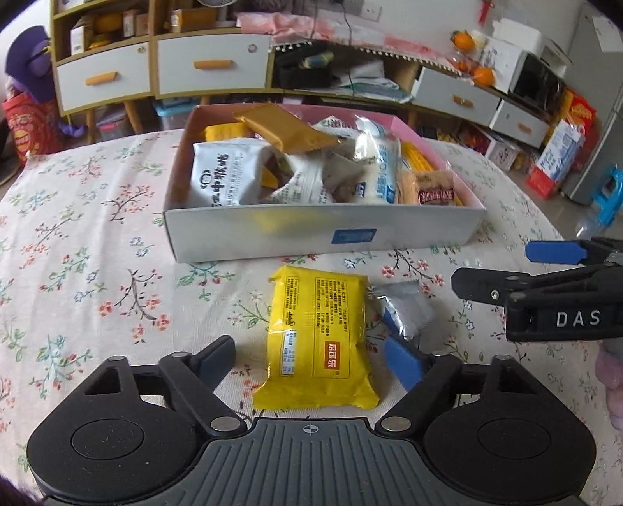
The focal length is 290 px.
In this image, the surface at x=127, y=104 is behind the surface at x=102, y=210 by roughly 0.53 m.
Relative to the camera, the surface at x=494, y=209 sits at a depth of 0.32 m.
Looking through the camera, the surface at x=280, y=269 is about 0.18 m away.
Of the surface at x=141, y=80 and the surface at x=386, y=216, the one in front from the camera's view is the surface at x=386, y=216.
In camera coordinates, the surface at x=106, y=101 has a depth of 0.68 m.
